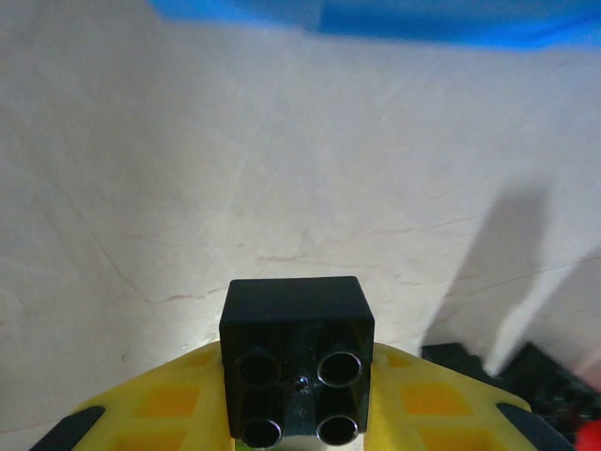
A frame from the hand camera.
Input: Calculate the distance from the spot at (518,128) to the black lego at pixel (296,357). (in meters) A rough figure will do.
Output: 0.13 metres.
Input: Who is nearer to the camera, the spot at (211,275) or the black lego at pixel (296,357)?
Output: The black lego at pixel (296,357).
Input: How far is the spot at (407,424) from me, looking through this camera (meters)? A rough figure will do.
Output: 0.06 metres.
